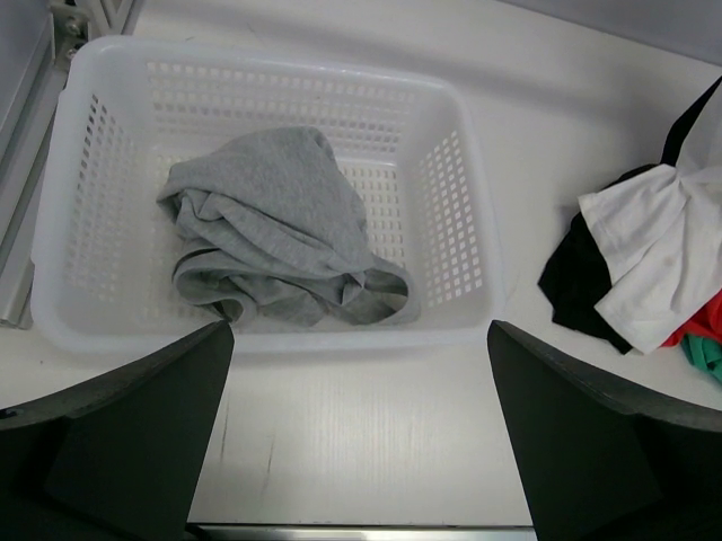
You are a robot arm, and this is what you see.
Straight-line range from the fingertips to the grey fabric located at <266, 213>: nine inches.
